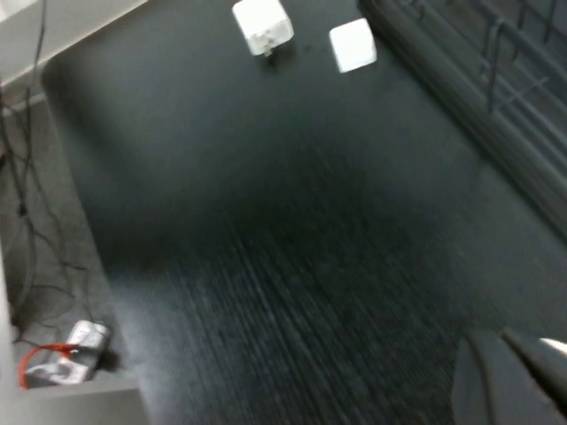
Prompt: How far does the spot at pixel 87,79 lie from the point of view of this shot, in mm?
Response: About 613 millimeters.

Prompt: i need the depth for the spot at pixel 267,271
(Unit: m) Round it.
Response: About 0.46 meters.

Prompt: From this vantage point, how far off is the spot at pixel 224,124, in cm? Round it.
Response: About 54 centimeters.

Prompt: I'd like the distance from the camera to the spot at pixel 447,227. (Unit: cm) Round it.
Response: About 43 centimeters.

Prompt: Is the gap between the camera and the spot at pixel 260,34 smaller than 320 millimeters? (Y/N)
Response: N.

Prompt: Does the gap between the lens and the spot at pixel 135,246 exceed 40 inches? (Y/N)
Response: N.

